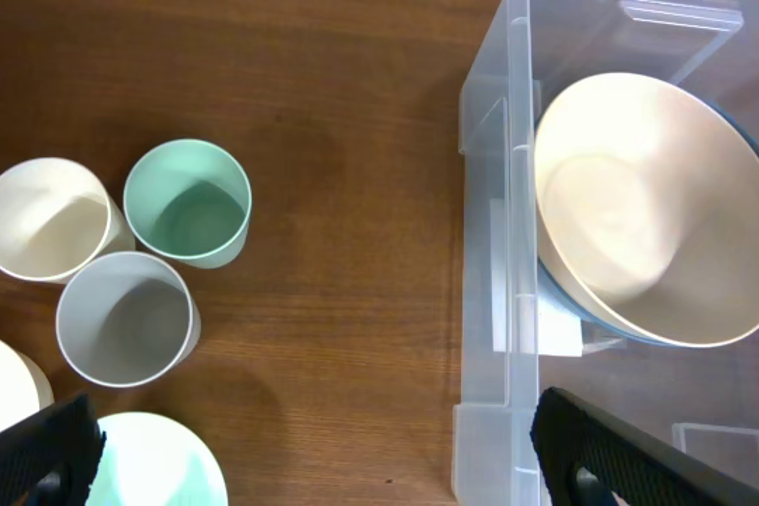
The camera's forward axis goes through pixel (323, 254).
Prompt: Please provide the x, y, z coordinates, in centimetres, of the green cup in a frame centered at the closed fingertips of the gripper and aligned with the camera (x right, y down, z forward).
Response: (-10.0, -8.2, 24.7)

